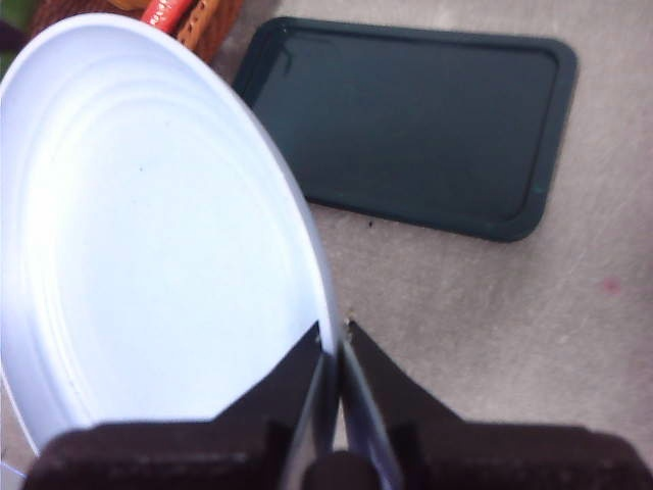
(1) Between the plate seen at (154, 235) and the tray seen at (408, 116), which is at greater depth?
Solution: the tray
(2) Estimate the physical length of the tray seen at (408, 116) from the picture.
Solution: approximately 10.9 inches
(3) How far is it from the tray seen at (408, 116) over to the plate seen at (154, 235)?
Solution: approximately 9.6 inches
